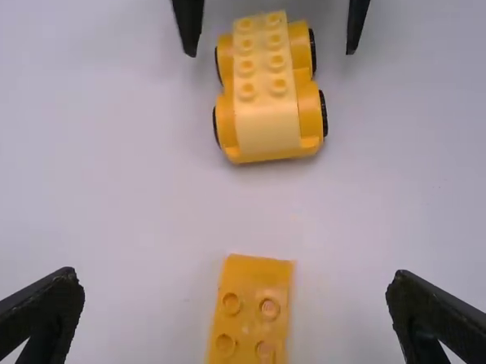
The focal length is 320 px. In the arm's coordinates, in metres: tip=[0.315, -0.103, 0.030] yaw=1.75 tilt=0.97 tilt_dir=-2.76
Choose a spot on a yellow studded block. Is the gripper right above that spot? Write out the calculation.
Yellow studded block: pixel (249, 331)
Where the gripper would land: (264, 301)
Error right in the picture ≈ -0.007 m
Error up in the picture ≈ -0.011 m
Picture right, in the arm's axes = (cos(yaw), sin(yaw)) = (cos(1.75), sin(1.75)) = (-0.178, 0.984)
Picture up, in the arm's axes = (-sin(yaw), cos(yaw)) = (-0.984, -0.178)
Move = error right × picture right + error up × picture up = -0.007 × (-0.178, 0.984) + (-0.011) × (-0.984, -0.178) = (0.012, -0.005) m
New position = tip + move = (0.315, -0.103) + (0.012, -0.005) = (0.327, -0.108) m
Length of the move = √(0.012² + (-0.005)²) = 0.013 m
Lined up (within 0.02 m)? 0.013 < 0.02, so yes
